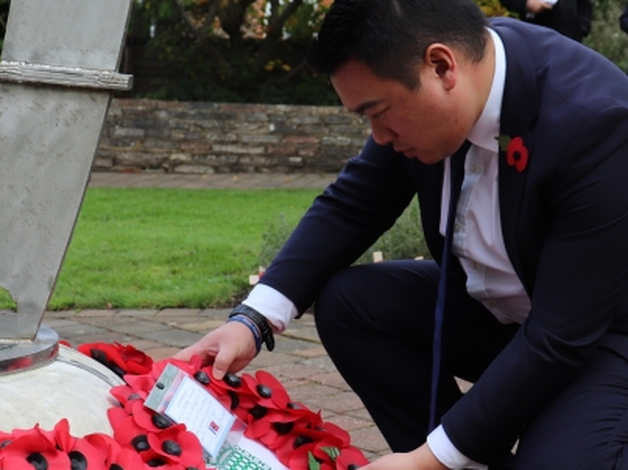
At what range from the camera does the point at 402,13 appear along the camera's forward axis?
2467mm

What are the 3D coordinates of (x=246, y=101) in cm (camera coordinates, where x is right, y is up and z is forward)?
(-69, 136, 1408)

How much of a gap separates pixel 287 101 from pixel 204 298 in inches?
324

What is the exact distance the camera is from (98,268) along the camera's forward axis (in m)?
6.64

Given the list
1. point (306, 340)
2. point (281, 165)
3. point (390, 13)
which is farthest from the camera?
point (281, 165)

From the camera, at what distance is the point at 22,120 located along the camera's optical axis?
2.52m

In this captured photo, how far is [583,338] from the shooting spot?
2582 millimetres

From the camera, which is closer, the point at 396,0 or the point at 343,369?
the point at 396,0

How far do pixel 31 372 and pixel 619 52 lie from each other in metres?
11.6

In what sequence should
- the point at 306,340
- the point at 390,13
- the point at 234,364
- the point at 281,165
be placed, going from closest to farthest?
the point at 390,13 < the point at 234,364 < the point at 306,340 < the point at 281,165

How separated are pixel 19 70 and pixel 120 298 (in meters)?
3.42

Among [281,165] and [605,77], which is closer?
[605,77]

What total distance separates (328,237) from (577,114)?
2.41 feet

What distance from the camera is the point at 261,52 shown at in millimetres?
14249

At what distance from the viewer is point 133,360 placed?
3.02 m

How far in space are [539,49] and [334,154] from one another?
10106 millimetres

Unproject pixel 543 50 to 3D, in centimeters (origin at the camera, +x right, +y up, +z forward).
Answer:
(45, 36, 272)

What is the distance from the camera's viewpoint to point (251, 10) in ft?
48.1

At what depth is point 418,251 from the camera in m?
6.62

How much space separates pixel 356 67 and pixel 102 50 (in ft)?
1.53

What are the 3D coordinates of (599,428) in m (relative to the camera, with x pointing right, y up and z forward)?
(0.54, -0.37, 2.60)

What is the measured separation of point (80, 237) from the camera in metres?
7.73

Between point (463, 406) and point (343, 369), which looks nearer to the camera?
point (463, 406)
